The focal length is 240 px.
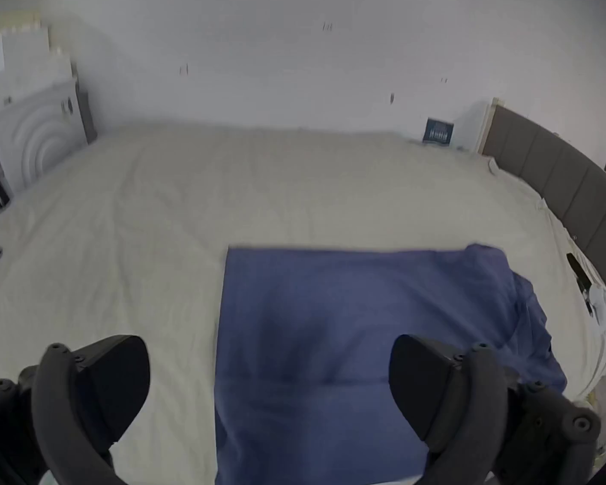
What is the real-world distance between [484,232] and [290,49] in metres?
0.994

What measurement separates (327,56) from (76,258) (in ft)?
3.736

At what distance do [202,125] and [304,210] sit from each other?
2.516 ft

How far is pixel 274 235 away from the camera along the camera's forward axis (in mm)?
451

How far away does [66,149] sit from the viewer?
71.5 cm

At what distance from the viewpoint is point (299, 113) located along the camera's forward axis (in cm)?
102.3

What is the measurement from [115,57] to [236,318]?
1.359 metres

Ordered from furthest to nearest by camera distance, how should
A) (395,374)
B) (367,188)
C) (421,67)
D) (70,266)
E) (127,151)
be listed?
(421,67)
(127,151)
(367,188)
(70,266)
(395,374)

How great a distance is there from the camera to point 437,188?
674mm

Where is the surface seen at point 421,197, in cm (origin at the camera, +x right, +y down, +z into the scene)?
(32.8, -11.5, 61.8)

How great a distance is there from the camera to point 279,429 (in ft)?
0.735

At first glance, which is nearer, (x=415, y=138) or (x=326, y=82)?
(x=326, y=82)

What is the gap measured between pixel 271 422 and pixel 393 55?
1.292 metres

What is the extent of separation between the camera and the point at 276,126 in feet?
3.468

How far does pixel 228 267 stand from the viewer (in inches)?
15.07

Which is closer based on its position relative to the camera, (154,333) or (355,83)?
(154,333)

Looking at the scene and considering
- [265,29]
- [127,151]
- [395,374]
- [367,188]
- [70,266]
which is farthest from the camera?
[265,29]

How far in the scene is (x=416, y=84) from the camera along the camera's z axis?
0.934 meters

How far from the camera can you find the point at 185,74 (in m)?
0.845

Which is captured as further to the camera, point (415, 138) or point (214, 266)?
point (415, 138)

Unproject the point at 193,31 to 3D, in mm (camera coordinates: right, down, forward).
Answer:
(-452, -924, 709)

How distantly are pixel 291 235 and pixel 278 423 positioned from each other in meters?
0.316

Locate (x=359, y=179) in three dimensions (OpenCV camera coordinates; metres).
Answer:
(0.162, -0.175, 0.659)
